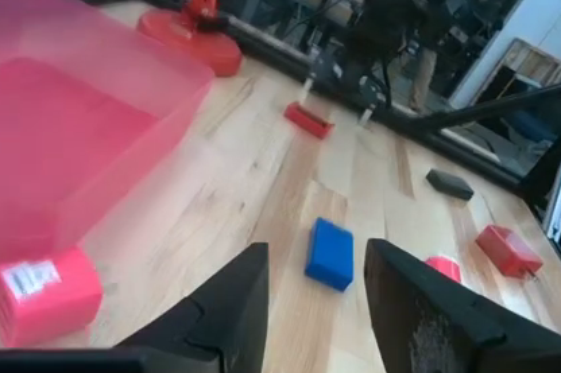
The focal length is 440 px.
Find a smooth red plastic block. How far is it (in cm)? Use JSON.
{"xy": [46, 290], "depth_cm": 19.7}
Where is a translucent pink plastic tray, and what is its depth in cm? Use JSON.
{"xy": [23, 105], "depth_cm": 35.4}
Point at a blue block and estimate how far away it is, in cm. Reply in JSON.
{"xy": [331, 247], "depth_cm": 35.6}
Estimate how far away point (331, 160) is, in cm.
53.2
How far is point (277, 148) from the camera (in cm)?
49.6
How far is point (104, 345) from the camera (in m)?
0.225
